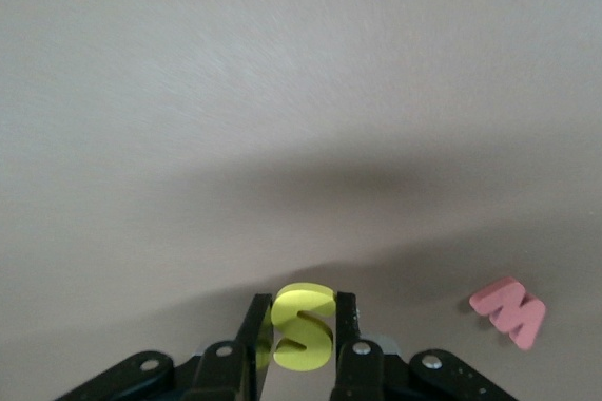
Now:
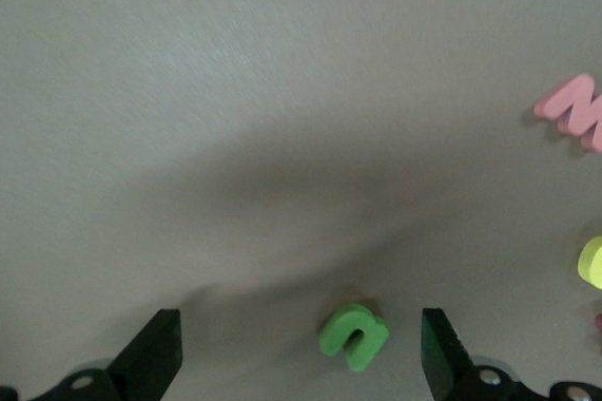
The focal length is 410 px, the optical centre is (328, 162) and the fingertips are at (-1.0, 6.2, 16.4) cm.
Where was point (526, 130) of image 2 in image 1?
[461, 315]
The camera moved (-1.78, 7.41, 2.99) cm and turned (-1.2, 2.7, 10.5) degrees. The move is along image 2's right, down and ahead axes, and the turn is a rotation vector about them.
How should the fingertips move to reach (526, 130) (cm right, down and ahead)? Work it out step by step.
Same point in image 1: (461, 315)
Lens distortion: small
Corrected for the turn = (461, 315) rotated by (1.2, -2.7, -10.5) degrees = (463, 279)
Parallax in y = 279 - 130 = 149 px
Pixels from centre = 279 - 162 = 117 px
Depth = (focal length × move down - pixels from centre × move ahead) / parallax = (410 × 7.41 - 117 × 2.99) / 149 = (3038.1 - 349.83) / 149 = 2688.27 / 149 = 18.0 cm
Right of the camera = (x - centre x) × depth / focal length = (526 - 328) × 18.0 / 410 = 8.7 cm
Down from the camera = (y - centre y) × depth / focal length = (130 - 162) × 18.0 / 410 = -1.4 cm
From the fingertips = (right, down, depth) - fingertips = (8.7, -1.4, 18.0) - (-1.0, 6.2, 16.4) = (9.7, -7.6, 1.6) cm
Between the fingers? no
